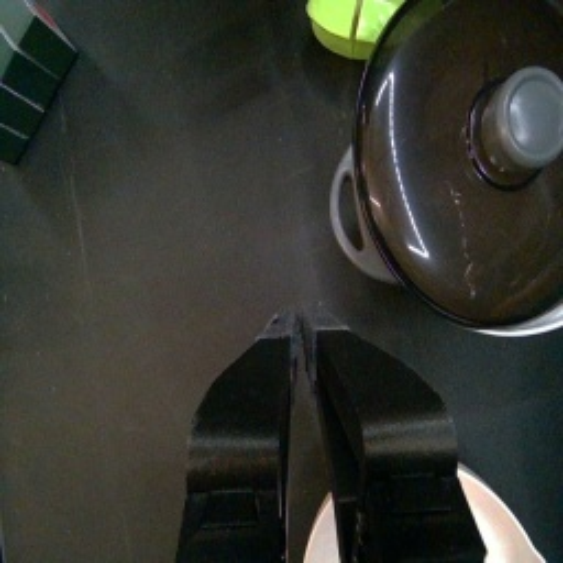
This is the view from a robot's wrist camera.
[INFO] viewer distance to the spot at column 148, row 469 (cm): 25.1
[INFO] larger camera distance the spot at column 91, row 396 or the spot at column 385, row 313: spot at column 91, row 396
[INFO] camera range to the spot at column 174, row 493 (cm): 24.5
